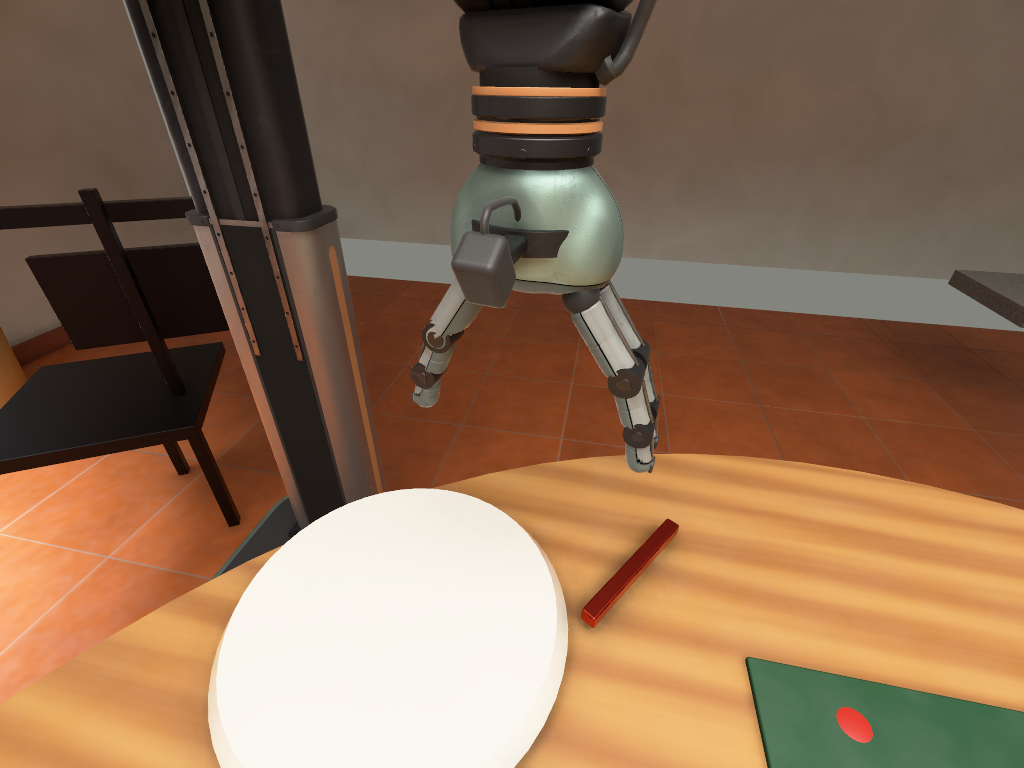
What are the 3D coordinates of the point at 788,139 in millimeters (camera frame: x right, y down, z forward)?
(1841, -1628, 3087)

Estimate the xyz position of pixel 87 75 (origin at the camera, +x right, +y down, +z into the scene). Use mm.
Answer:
(-2156, -1567, 2354)

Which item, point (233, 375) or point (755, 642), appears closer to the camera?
point (755, 642)

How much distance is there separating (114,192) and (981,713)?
359.5 cm

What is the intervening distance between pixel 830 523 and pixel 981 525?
0.159 metres

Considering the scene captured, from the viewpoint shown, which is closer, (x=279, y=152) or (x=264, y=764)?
(x=264, y=764)

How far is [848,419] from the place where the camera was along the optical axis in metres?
1.899

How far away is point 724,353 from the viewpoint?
7.764 ft

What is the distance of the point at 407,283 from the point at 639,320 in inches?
61.69

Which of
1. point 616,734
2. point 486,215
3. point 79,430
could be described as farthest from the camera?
point 79,430

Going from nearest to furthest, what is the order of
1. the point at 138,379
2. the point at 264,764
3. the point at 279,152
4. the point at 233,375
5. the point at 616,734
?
the point at 264,764 < the point at 616,734 < the point at 279,152 < the point at 138,379 < the point at 233,375

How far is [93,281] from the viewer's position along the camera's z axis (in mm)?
1041

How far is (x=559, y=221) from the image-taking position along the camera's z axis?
20.7cm

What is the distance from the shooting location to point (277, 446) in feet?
3.056

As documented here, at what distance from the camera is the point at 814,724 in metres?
0.329

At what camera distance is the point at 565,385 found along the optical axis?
6.886ft

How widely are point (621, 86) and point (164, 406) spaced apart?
3276 mm

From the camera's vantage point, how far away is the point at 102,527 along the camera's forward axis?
1405mm

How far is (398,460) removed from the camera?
1.668 meters

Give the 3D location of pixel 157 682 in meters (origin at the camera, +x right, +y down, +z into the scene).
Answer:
(-0.270, 0.227, 0.353)

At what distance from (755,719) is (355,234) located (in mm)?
4337

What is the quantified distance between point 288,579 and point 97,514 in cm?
153.7

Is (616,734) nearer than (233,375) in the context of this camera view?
Yes
